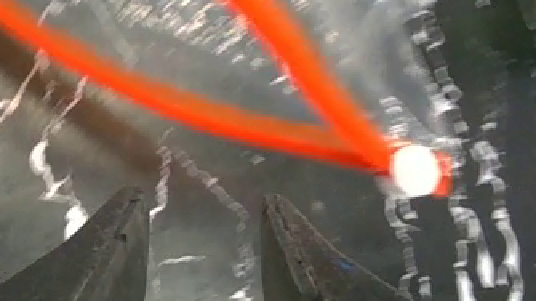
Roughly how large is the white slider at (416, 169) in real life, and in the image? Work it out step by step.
Actual size: about 1.6 cm
Endpoints: (416, 144), (416, 197)
Size in the image = 197 - 144 = 53 px
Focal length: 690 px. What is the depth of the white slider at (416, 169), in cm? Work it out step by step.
Distance = focal length * actual size / size in the image = 690 * 1.6 / 53 = 20.8 cm
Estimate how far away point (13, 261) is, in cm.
21.3
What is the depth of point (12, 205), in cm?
21.6
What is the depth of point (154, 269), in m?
0.23
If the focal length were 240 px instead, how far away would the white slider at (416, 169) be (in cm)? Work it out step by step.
Distance = focal length * actual size / size in the image = 240 * 1.6 / 53 = 7.2 cm
